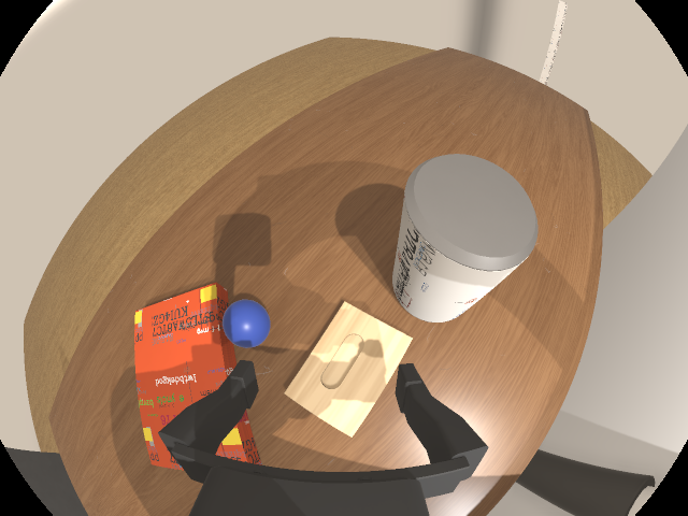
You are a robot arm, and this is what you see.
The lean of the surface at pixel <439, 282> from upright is 0 degrees.
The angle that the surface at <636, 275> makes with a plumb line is 0 degrees.
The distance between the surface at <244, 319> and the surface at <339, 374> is 8 cm.
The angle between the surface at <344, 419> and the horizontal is 0 degrees.
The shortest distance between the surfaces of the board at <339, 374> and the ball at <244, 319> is 4 cm.
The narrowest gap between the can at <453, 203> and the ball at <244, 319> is 10 cm.
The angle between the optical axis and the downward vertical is 28 degrees.
